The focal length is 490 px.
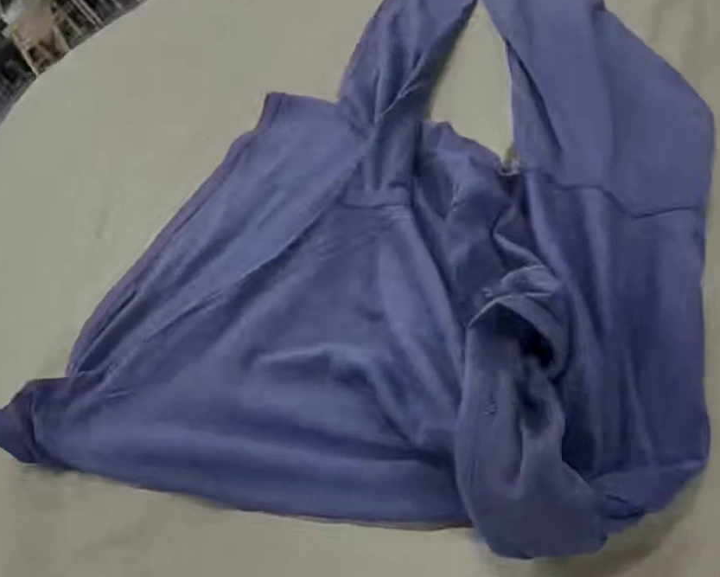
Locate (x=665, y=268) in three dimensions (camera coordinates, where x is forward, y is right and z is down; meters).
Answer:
(0.235, 0.164, -0.019)

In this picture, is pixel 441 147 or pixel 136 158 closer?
pixel 441 147

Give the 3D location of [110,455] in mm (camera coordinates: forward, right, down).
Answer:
(289, -169, 106)

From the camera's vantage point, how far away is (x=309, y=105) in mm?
422

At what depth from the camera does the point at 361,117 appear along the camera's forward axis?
38.7 centimetres

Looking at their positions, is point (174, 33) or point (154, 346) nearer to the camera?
point (154, 346)

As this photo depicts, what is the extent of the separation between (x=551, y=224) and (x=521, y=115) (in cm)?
10.4

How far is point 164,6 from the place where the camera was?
100.6 centimetres

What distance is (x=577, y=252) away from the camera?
0.251 m

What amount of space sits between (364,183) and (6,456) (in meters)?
0.378

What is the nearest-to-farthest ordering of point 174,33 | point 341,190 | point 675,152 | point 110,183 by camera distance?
point 675,152 < point 341,190 < point 110,183 < point 174,33

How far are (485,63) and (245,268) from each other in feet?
0.827

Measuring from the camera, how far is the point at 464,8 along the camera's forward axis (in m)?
0.429

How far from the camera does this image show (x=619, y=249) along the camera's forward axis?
0.807 ft

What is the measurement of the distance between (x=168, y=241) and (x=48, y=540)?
0.827 ft

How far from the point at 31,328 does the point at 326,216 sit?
1.079 feet

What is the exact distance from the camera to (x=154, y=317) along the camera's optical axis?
348mm

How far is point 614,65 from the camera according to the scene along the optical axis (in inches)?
12.81

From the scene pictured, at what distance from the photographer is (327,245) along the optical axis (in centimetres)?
32.4

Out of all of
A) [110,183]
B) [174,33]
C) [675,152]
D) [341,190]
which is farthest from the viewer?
[174,33]

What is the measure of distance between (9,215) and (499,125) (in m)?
0.717

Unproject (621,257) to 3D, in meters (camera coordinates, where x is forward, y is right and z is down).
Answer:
(0.244, 0.140, -0.023)

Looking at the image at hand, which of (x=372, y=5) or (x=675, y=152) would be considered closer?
(x=675, y=152)
